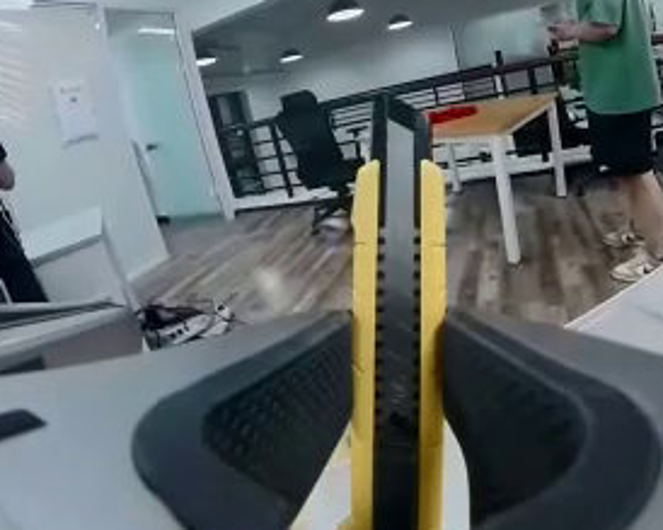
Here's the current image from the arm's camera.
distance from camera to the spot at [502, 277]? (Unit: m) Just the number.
1.723
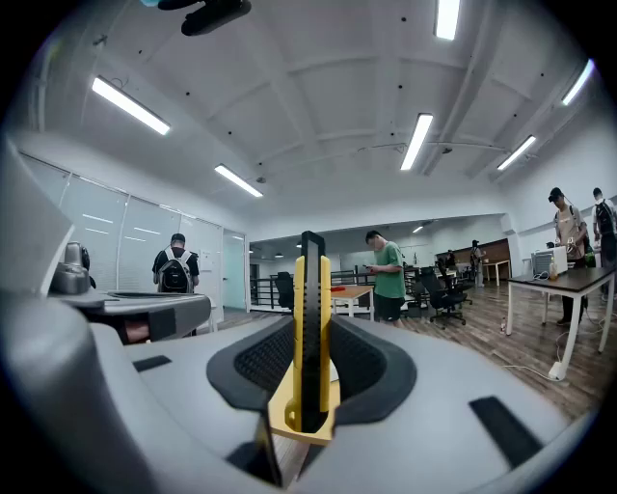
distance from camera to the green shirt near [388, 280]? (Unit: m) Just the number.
1.736
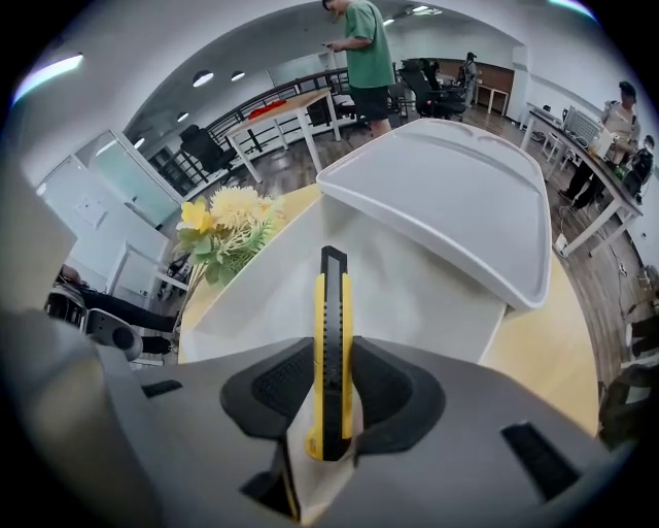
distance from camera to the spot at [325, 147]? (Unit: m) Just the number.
1.846
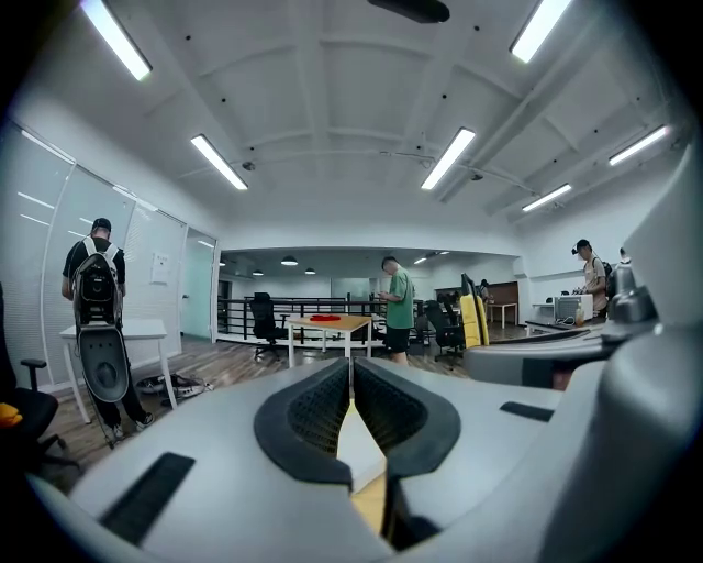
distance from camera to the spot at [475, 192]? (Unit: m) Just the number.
3.283
